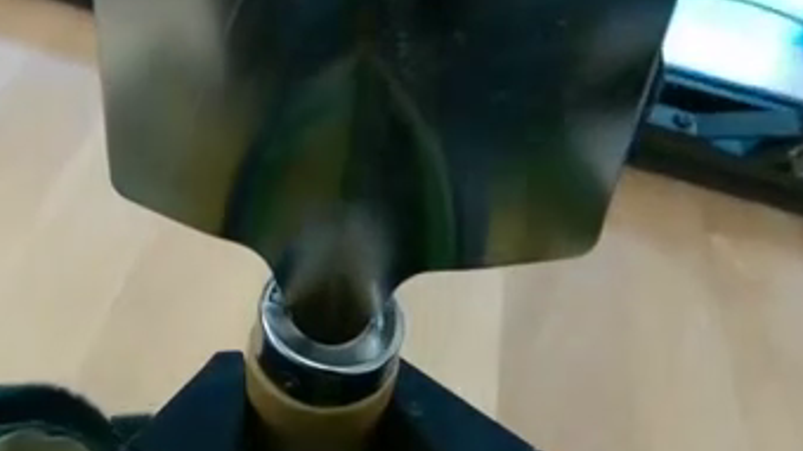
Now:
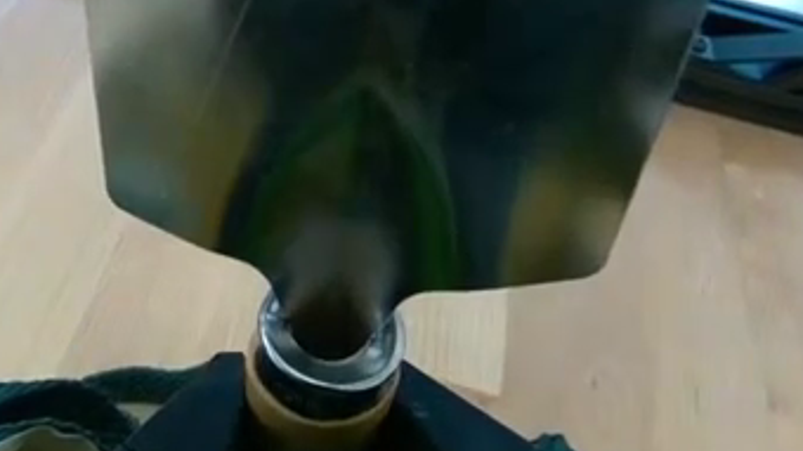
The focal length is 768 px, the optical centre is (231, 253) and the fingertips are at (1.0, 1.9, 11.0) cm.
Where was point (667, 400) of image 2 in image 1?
out of view
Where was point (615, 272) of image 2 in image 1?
[604, 338]
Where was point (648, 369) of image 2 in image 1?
[638, 437]
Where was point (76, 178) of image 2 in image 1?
[80, 233]
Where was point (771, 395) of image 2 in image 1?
out of view
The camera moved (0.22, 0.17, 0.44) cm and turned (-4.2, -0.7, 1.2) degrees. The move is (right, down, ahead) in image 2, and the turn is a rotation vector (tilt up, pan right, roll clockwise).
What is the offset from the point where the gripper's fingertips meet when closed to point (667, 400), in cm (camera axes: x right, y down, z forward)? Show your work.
In image 1: out of view, so can't triangulate
Depth ≈ 26.2 cm
Right of the camera ≈ 15.0 cm
Down from the camera ≈ 5.1 cm
Offset = (right, down, depth) - fingertips = (15.0, 5.1, 26.2) - (1.0, 1.9, 11.0) = (14.0, 3.2, 15.2) cm
Is that point where the fingertips would close? no
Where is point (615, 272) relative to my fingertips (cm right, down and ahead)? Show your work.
In image 1: (604, 338)
Lens distortion: small
Without the rotation = (604, 338) rotated by (4.2, 0.7, -1.2) degrees = (615, 274)
Disparity in y = 274 - 272 = 2 px, too small to triangulate
Depth ≈ 29.5 cm
Right of the camera ≈ 14.9 cm
Down from the camera ≈ 0.7 cm
Offset = (right, down, depth) - fingertips = (14.9, 0.7, 29.5) - (1.0, 1.9, 11.0) = (13.9, -1.2, 18.5) cm
Is that point where the fingertips would close? no
